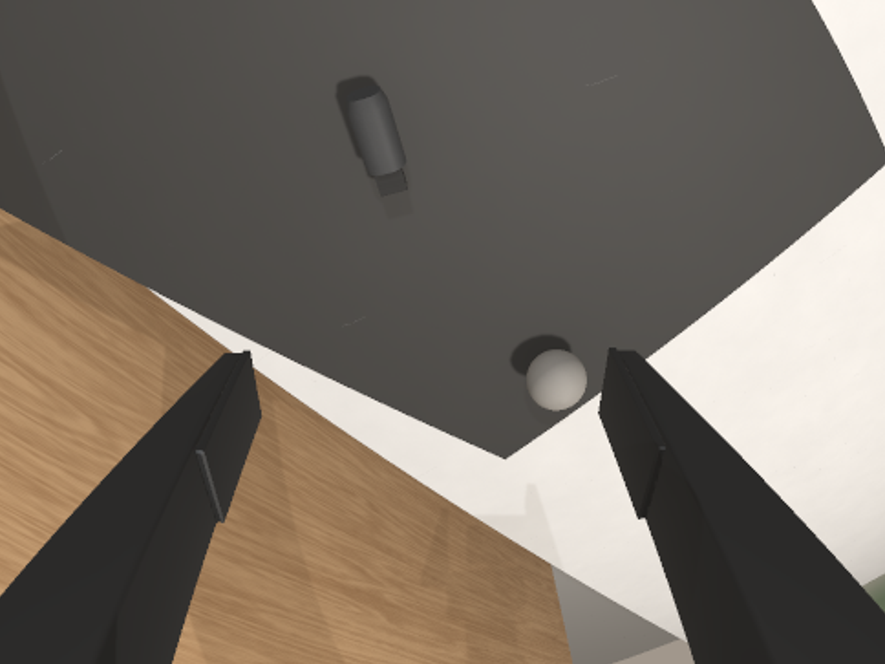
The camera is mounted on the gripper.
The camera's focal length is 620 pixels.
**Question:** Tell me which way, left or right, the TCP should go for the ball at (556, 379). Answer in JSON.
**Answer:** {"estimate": "right"}

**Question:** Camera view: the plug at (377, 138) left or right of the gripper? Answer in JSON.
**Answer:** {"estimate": "left"}

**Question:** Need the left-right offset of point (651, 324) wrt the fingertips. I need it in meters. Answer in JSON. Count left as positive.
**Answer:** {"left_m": -0.150}

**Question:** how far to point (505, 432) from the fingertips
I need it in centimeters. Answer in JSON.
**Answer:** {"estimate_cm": 35.2}

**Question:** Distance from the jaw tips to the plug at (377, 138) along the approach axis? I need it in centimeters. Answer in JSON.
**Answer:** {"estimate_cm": 17.6}

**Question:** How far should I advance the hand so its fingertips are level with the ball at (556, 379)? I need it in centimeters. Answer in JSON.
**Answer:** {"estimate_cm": 21.4}

